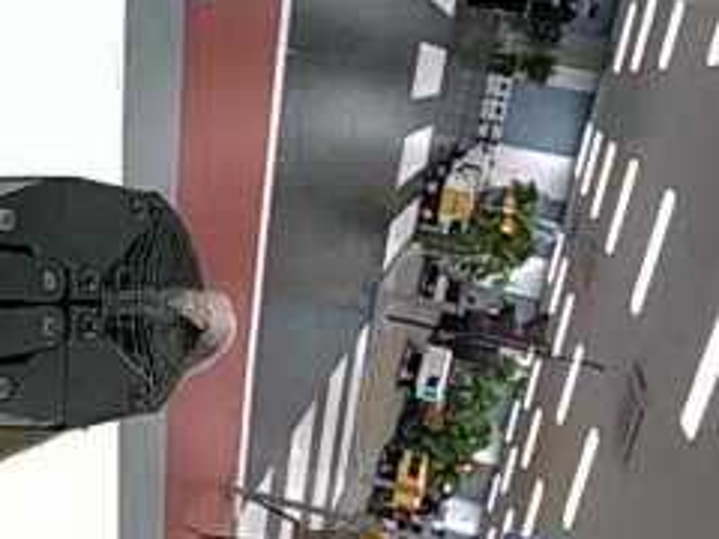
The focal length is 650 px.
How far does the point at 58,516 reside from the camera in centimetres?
61.4

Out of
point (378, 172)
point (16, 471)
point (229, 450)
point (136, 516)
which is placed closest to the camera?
point (16, 471)

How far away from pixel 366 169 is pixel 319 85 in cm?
163.3

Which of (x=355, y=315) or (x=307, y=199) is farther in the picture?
(x=355, y=315)

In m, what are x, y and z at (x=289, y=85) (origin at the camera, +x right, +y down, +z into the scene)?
(-0.338, -0.908, 3.303)

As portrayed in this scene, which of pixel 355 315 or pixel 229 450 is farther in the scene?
pixel 355 315

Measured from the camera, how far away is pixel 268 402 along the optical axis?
159.52 inches

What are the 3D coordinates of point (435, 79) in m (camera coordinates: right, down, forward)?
(0.928, -2.264, 7.804)

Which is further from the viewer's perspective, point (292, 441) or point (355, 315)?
point (355, 315)

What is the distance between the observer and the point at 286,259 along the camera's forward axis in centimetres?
383.1

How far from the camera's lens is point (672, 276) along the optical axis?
5.470 meters

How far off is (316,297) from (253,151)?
1783 mm

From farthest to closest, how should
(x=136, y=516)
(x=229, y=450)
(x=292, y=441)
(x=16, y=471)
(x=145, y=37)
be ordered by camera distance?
(x=292, y=441), (x=229, y=450), (x=136, y=516), (x=145, y=37), (x=16, y=471)

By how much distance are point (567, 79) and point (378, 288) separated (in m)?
8.937

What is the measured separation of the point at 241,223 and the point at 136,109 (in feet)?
3.424

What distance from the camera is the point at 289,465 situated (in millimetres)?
4855

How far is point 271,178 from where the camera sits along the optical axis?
331.9 centimetres

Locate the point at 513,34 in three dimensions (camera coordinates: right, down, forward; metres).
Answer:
(3.246, -4.911, 13.543)

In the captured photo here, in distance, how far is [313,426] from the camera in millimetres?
5365

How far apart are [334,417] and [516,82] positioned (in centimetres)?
1029.3

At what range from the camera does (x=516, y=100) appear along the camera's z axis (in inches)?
555.78

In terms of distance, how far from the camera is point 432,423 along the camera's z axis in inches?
436.33

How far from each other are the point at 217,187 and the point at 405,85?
377.6cm
